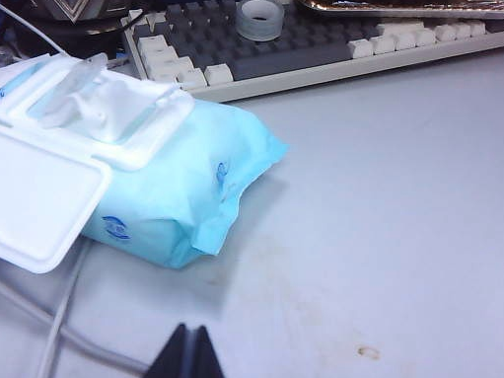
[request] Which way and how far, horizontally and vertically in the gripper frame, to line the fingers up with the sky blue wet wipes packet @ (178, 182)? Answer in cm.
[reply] 2.4 centimeters left and 5.5 centimeters down
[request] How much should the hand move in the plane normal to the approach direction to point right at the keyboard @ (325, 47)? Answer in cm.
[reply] 9.2 centimeters right and 4.0 centimeters down
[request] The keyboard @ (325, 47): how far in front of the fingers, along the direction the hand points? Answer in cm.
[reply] 35.9 centimeters
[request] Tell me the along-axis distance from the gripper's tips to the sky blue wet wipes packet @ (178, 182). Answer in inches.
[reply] 5.7 inches
